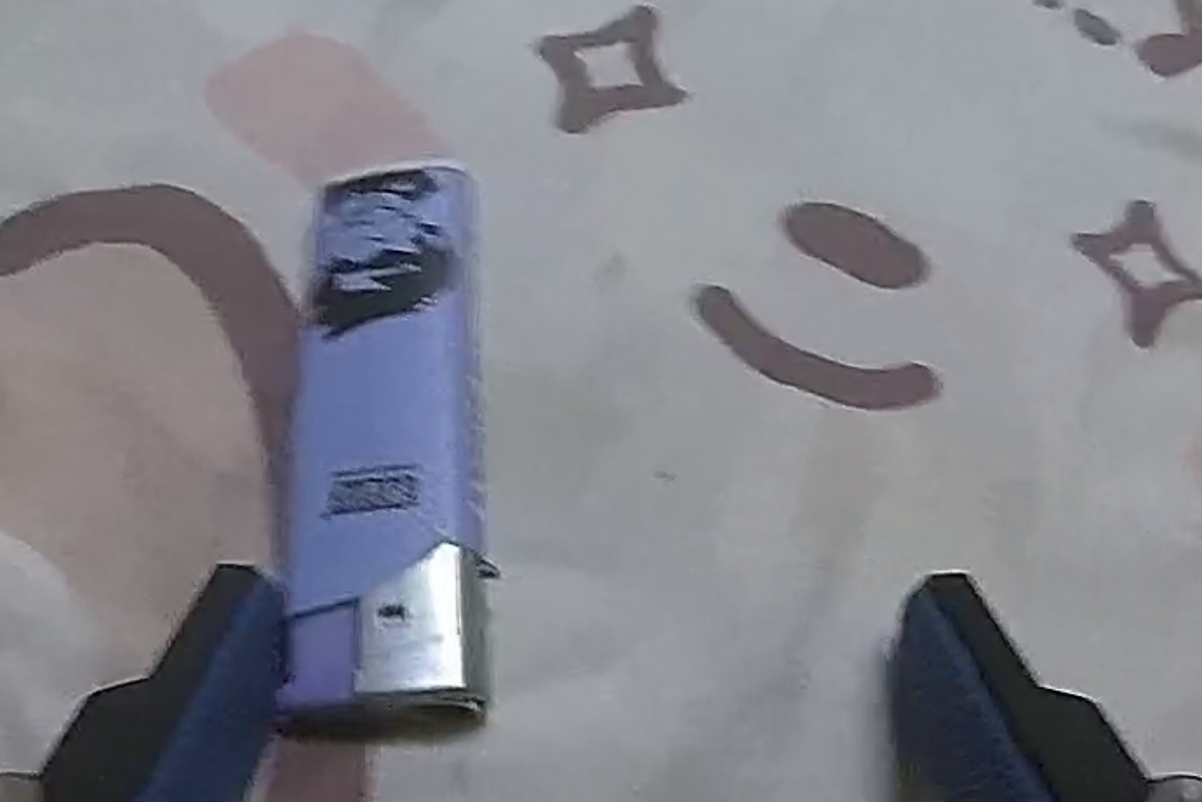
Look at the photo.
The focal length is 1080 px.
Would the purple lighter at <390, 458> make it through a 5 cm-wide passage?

Yep

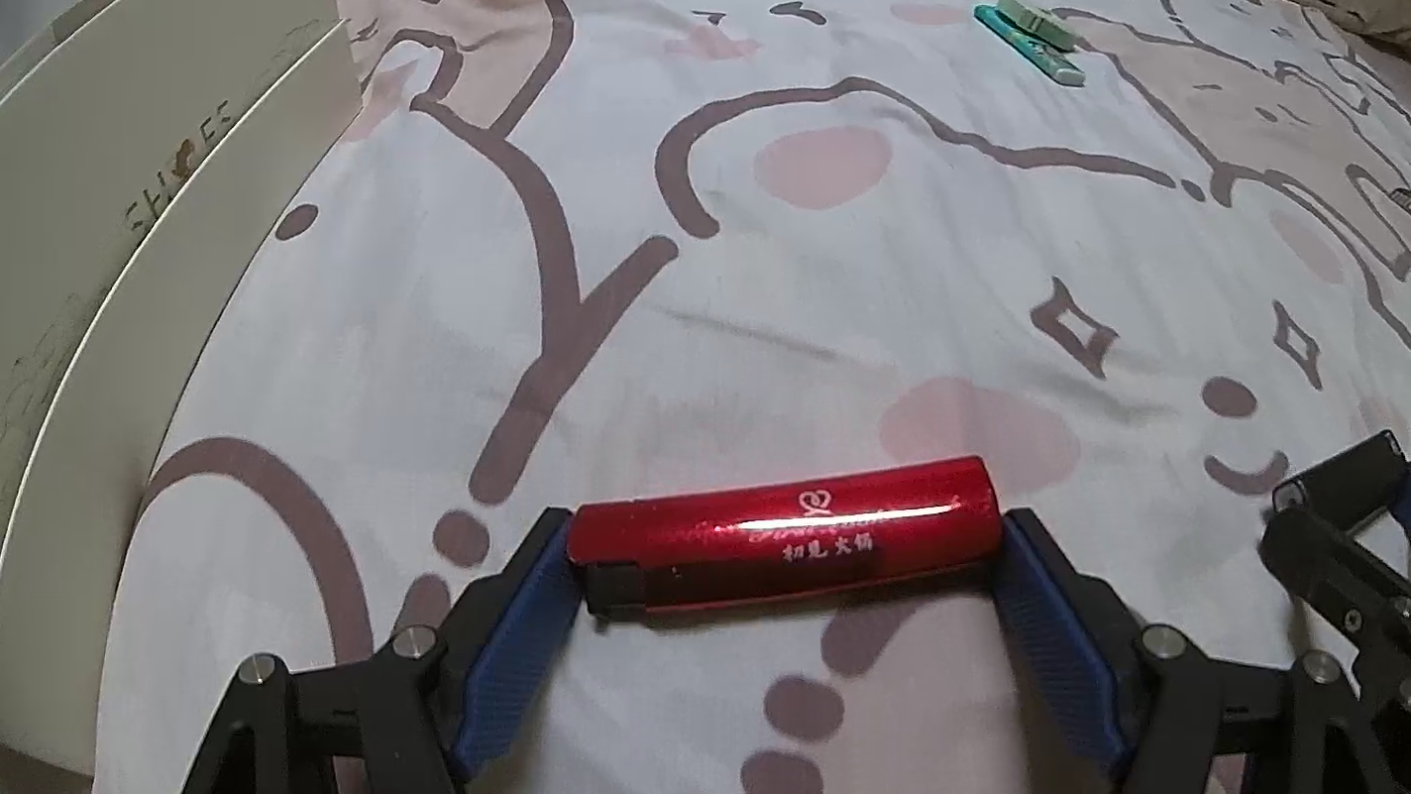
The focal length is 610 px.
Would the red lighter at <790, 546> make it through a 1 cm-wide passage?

Nope

